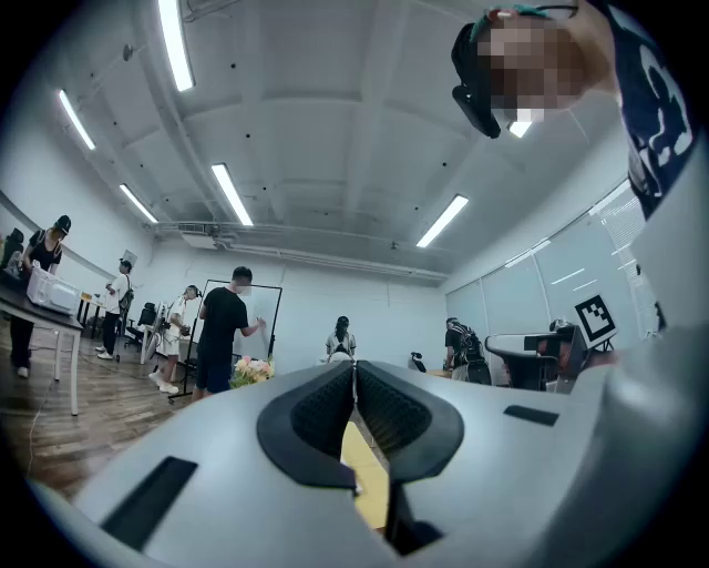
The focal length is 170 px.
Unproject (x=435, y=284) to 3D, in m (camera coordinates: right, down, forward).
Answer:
(2.186, 0.069, 4.212)

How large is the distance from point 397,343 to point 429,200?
10.224ft

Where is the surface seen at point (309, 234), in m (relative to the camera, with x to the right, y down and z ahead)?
(-1.120, -1.192, 4.046)

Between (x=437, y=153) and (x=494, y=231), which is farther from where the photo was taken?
(x=494, y=231)

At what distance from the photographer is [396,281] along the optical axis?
4.100 m

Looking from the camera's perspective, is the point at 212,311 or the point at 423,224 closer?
the point at 212,311

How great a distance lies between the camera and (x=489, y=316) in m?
2.510

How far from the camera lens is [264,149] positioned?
2.136 metres

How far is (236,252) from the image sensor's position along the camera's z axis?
3.729 metres

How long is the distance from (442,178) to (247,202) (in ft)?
13.120

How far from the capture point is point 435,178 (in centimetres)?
257.1

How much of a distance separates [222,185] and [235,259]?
234.9 centimetres

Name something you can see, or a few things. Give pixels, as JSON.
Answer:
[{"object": "yellow tabletop", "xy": [366, 472]}, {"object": "whiteboard", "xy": [249, 323]}]

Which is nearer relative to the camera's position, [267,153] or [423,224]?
[267,153]

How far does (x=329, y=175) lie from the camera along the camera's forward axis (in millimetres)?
2765

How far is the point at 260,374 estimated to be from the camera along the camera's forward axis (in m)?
0.565

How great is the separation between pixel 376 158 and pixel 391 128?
558 millimetres

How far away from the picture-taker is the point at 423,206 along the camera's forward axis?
3225 millimetres
